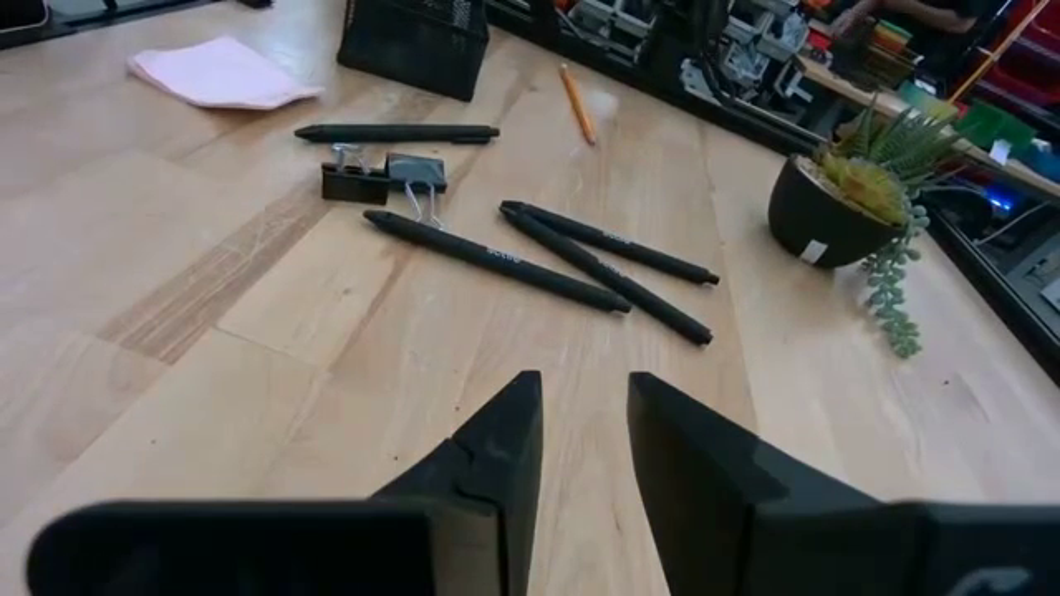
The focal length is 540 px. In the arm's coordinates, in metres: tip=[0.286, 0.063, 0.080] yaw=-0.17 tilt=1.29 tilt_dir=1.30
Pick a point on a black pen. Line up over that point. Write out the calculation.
Black pen: at (399, 225)
Where the gripper would land: (470, 584)
Gap right in the image ≈ -0.056 m
Gap up in the image ≈ 0.158 m
Image right, in the arm's axes = (cos(yaw), sin(yaw)) = (cos(-0.17), sin(-0.17)) = (0.986, -0.169)
Image up, in the arm's axes = (-sin(yaw), cos(yaw)) = (0.169, 0.986)
Move = gap right × image right + gap up × image up = -0.056 × (0.986, -0.169) + 0.158 × (0.169, 0.986) = (-0.029, 0.165) m
Goal = tip + move = (0.286, 0.063) + (-0.029, 0.165) = (0.257, 0.228) m
Distance to move = √((-0.029)² + 0.165²) = 0.168 m
Lined up before the move (within 0.02 m)? 0.168 ≥ 0.02, so no
